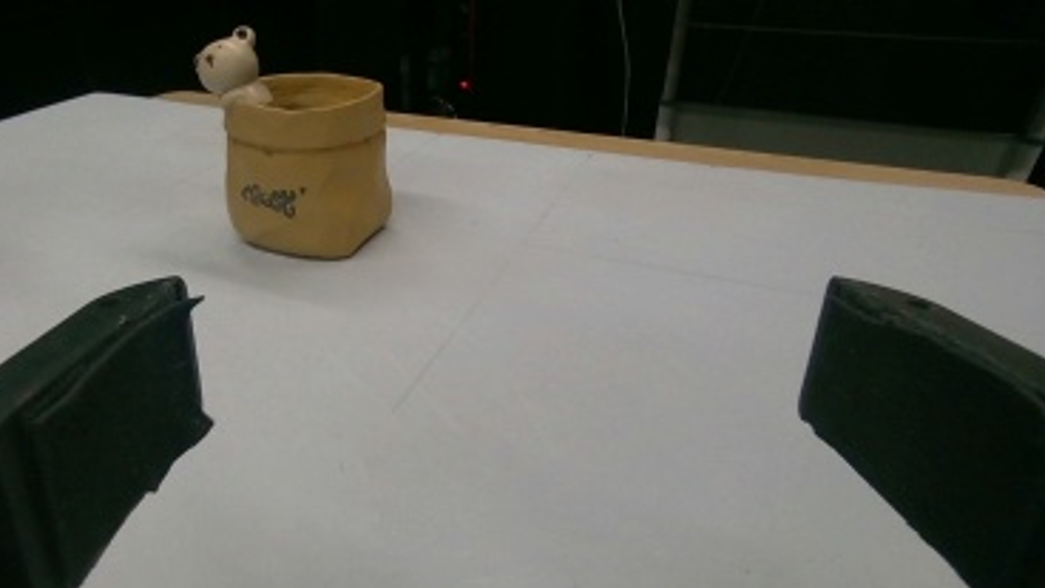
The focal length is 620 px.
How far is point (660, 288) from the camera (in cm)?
28.0
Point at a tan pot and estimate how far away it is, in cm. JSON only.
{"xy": [308, 163], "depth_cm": 28.4}
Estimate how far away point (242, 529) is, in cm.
17.6
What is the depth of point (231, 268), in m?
0.307
